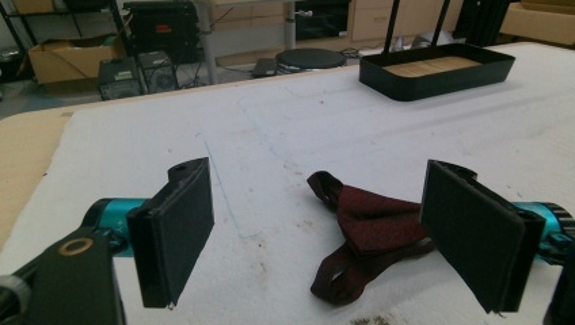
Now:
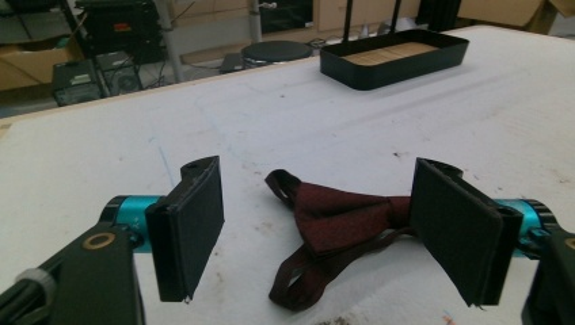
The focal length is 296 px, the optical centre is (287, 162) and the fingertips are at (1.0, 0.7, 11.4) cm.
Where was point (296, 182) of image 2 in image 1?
[338, 184]
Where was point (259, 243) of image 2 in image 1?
[301, 239]
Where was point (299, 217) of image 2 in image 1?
[342, 217]
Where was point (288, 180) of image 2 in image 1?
[330, 182]
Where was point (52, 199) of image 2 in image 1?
[110, 182]
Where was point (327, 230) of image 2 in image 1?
[370, 232]
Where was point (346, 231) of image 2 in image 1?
[389, 234]
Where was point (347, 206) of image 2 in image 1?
[390, 211]
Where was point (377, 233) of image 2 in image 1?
[419, 239]
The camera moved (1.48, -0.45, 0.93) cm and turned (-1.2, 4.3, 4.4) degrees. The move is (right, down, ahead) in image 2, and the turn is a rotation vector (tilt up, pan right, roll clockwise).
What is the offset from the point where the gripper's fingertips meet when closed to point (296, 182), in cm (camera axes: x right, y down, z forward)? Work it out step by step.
Same point in image 1: (338, 184)
Lens distortion: small
Without the rotation = (338, 184) rotated by (1.2, -4.3, -4.4) degrees = (317, 175)
Disparity in x = 317 − 296 = 21 px
Pixels from centre = 317 − 287 = 30 px
Depth = (focal length × move right − pixels from centre × move ahead) ÷ disparity = (296 × 1.48 − 30 × 0.93) ÷ 21 = (438.08 − 27.9) ÷ 21 = 410.18 ÷ 21 = 19.5 cm
Right of the camera = (x − centre x) × depth ÷ focal length = (296 − 287) × 19.5 ÷ 296 = 0.6 cm
Down from the camera = (y − centre y) × depth ÷ focal length = (182 − 162) × 19.5 ÷ 296 = 1.3 cm
From the fingertips = (right, down, depth) − fingertips = (0.6, 1.3, 19.5) − (1.0, 0.7, 11.4) = (-0.4, 0.6, 8.1) cm
Between the fingers? no
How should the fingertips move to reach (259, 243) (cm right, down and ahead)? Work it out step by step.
Same point in image 1: (301, 239)
Lens distortion: small
Without the rotation = (301, 239) rotated by (1.2, -4.3, -4.4) degrees = (284, 232)
Disparity in x = 284 − 259 = 25 px
Pixels from centre = 284 − 287 = -3 px
Depth = (focal length × move right − pixels from centre × move ahead) ÷ disparity = (296 × 1.48 − (-3) × 0.93) ÷ 25 = (438.08 − (-2.79)) ÷ 25 = 440.87 ÷ 25 = 17.6 cm
Right of the camera = (x − centre x) × depth ÷ focal length = (259 − 287) × 17.6 ÷ 296 = -1.7 cm
Down from the camera = (y − centre y) × depth ÷ focal length = (243 − 162) × 17.6 ÷ 296 = 4.8 cm
From the fingertips = (right, down, depth) − fingertips = (-1.7, 4.8, 17.6) − (1.0, 0.7, 11.4) = (-2.7, 4.1, 6.2) cm
Between the fingers? no
